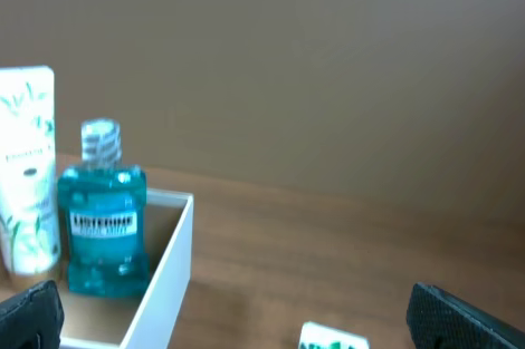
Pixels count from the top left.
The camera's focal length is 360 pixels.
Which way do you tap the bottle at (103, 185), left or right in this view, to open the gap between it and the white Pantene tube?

right

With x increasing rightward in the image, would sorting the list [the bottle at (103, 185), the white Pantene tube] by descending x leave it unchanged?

yes

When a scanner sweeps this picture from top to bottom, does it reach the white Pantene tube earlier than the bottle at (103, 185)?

yes

